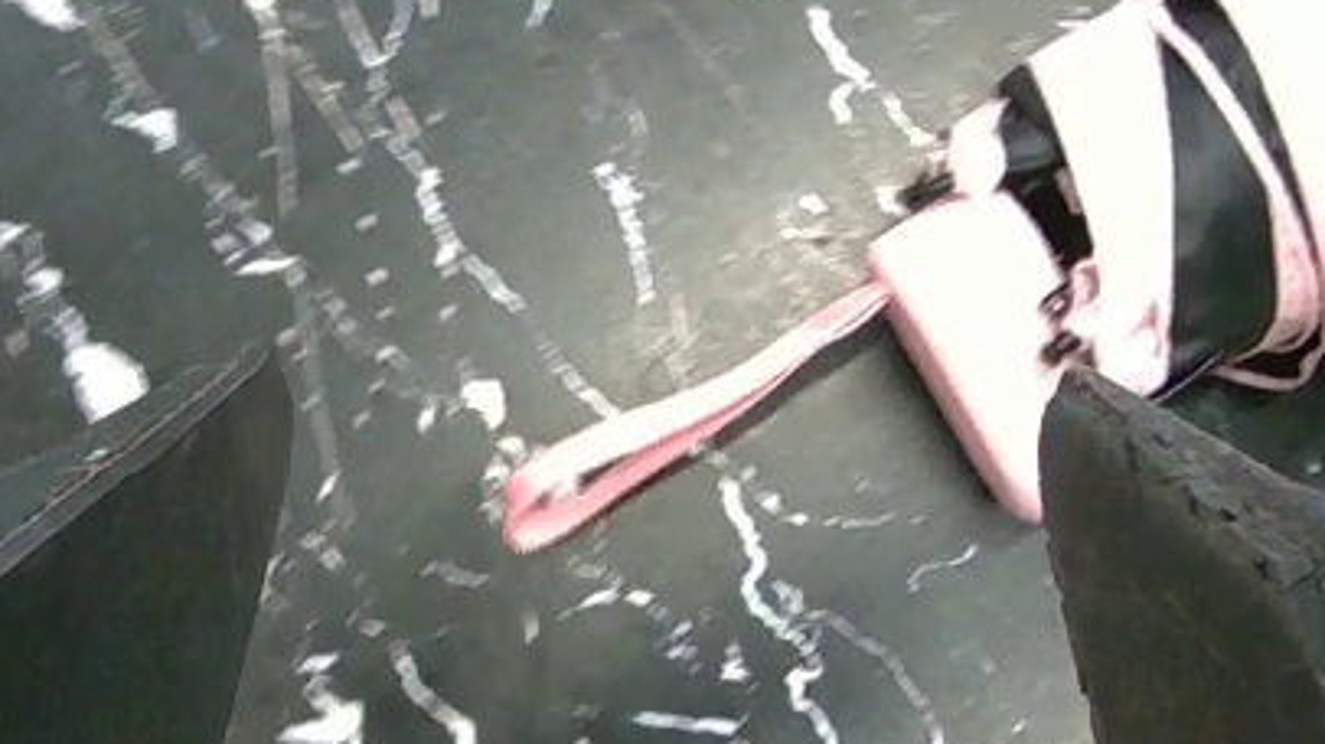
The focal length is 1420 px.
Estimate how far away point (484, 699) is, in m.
0.245
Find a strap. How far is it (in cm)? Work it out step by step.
Position in the image: (615, 458)
Edges: (504, 527), (868, 285)
Apparent size = √((868 - 504)² + (527 - 285)²) = 437 px
True size ≈ 7.8 cm
Distance from the camera = focal length × true size / apparent size = 1420 × 7.8 / 437 = 25.3 cm
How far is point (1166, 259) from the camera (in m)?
0.212
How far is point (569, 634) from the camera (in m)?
0.247
